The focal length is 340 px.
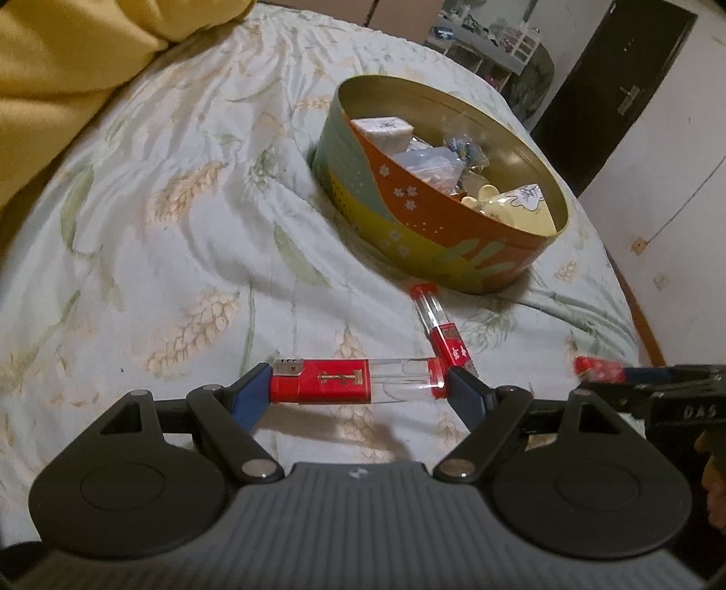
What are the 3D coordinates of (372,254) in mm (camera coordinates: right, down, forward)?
(11, -27, 266)

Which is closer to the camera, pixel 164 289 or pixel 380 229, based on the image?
pixel 164 289

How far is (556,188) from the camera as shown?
0.326 meters

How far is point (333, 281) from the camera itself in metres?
0.232

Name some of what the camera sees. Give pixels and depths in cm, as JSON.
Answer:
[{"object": "tin", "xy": [436, 227], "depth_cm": 23.5}, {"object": "lighter", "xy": [356, 381], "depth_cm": 13.9}, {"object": "bedspread", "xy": [181, 218], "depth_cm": 20.9}]

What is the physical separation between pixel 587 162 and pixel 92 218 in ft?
9.234

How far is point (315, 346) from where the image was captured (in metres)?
0.204

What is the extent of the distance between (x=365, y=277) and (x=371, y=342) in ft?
0.169

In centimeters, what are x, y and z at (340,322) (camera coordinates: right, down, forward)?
(-1.2, 2.3, 21.9)

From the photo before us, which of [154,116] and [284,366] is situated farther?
[154,116]

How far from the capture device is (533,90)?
2365 mm

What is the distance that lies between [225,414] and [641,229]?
7.833ft

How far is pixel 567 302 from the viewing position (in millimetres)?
329

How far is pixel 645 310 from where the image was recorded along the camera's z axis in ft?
4.914

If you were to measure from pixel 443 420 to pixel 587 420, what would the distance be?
134 mm

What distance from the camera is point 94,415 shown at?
12.0 centimetres

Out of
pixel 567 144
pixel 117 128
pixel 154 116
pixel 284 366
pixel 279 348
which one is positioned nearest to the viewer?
pixel 284 366

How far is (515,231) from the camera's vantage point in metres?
0.226
